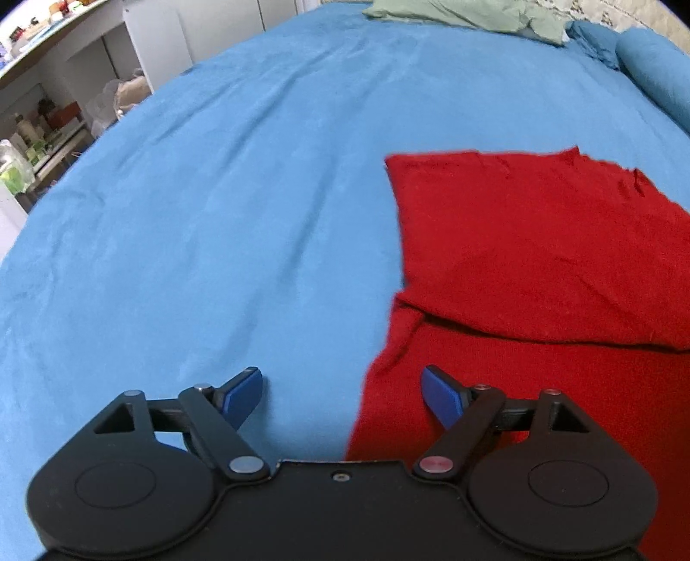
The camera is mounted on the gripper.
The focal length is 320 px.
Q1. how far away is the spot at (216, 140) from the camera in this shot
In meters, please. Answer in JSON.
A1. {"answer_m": 0.296}

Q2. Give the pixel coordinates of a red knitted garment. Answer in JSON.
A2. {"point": [530, 241]}

